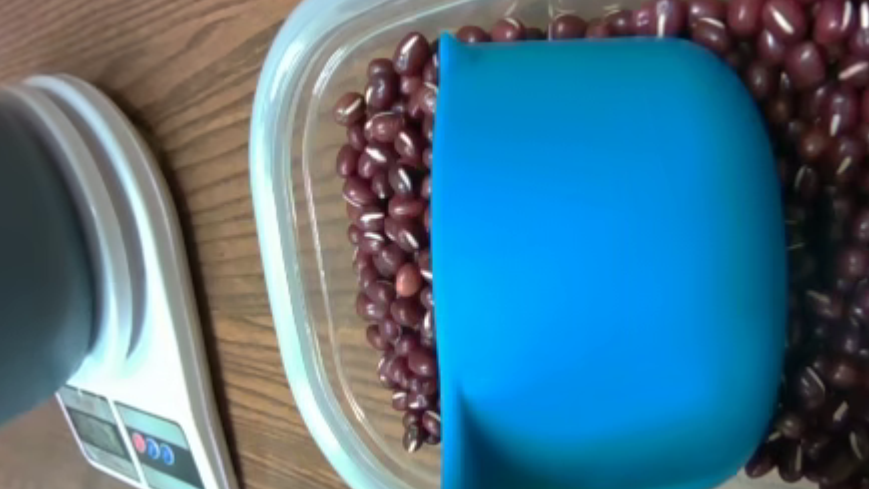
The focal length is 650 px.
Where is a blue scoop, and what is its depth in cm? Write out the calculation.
Position in the image: (611, 263)
Edge pixels: (439, 349), (785, 342)
Span in the image = √((785 − 439)² + (349 − 342)²) = 346 px
Actual span ≈ 5.1 cm
Distance from the camera = focal length × actual span / span in the image = 650 × 5.1 / 346 = 9.6 cm
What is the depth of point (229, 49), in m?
0.249
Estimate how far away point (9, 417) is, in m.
0.270
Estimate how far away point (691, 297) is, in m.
0.090
